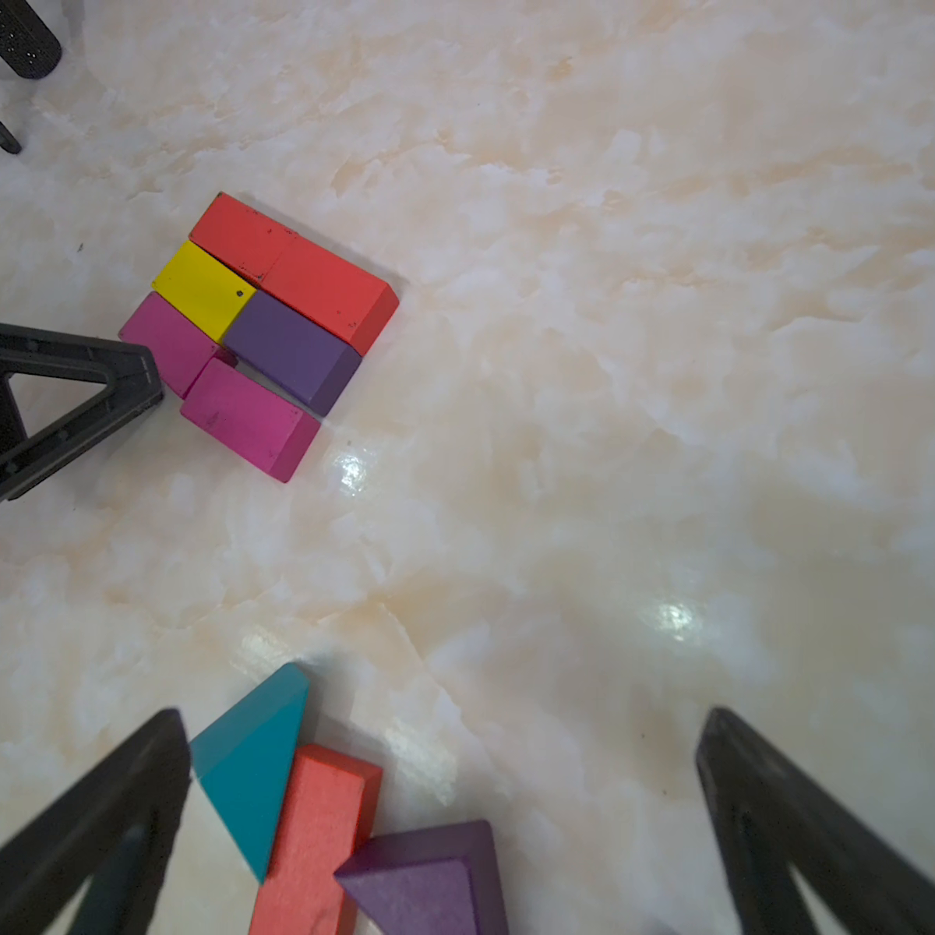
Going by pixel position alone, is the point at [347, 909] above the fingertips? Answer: No.
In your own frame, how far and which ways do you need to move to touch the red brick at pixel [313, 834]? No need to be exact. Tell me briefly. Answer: 4 cm to the left, 9 cm down and 4 cm forward.
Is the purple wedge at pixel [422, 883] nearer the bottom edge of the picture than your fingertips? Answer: Yes.
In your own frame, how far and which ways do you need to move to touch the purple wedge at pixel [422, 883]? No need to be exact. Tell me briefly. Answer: 1 cm to the left, 7 cm down and 1 cm forward.
